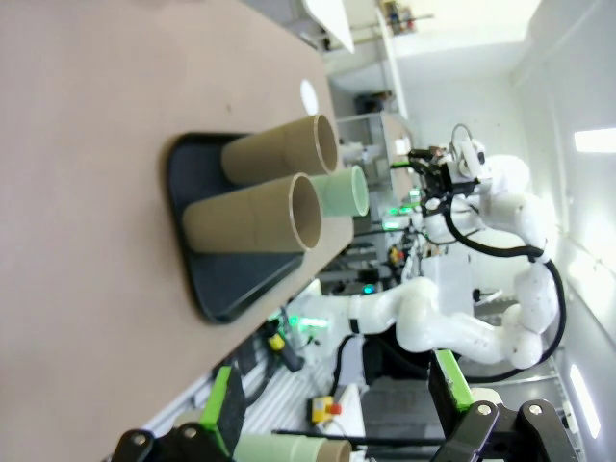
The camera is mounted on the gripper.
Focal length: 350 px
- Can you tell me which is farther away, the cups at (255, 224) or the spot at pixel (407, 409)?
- The spot at pixel (407, 409)
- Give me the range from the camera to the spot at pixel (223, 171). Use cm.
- Around 50.9 centimeters
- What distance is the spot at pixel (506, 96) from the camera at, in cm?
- Around 418.6 centimeters
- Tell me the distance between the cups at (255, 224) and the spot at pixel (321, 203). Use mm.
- Around 244 millimeters
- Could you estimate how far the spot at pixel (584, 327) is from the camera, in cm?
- Around 291.7 centimeters
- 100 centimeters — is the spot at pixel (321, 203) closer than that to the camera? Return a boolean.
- True
